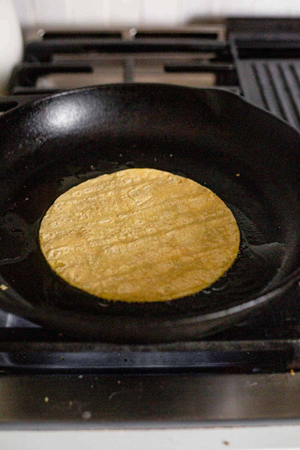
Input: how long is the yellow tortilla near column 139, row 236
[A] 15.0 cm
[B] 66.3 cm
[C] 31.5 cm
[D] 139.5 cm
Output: A
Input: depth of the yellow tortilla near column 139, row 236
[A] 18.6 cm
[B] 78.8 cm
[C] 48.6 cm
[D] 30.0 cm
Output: C
